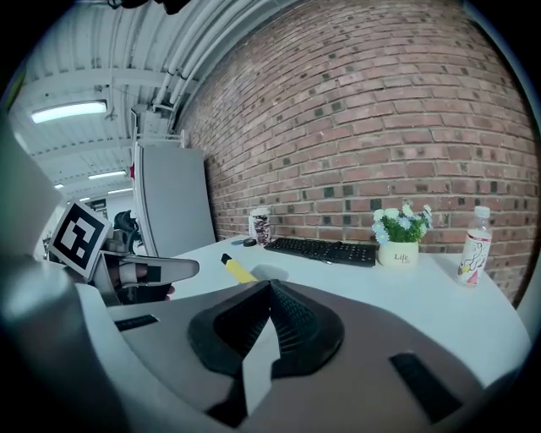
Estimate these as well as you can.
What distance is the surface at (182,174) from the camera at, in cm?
It's 83.5 cm away.
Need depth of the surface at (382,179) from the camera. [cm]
Somewhere near 35.3 cm.
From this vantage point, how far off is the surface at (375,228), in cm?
Somewhere near 28.9 cm.
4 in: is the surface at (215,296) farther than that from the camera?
No
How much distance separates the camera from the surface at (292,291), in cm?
Roughly 8.4 cm from the viewpoint.
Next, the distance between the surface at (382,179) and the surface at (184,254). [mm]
The distance is about 959 mm.
